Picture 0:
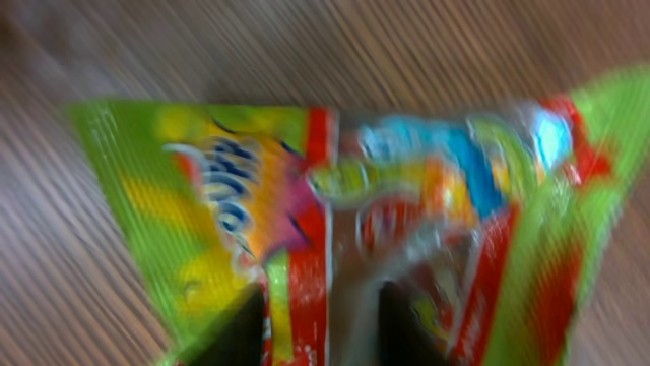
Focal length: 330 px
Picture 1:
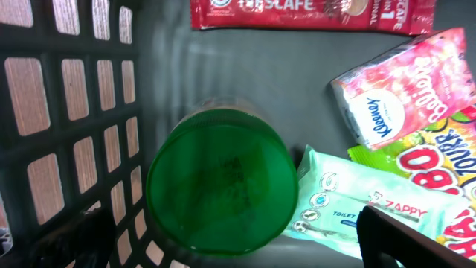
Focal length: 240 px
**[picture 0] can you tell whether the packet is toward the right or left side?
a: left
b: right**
b

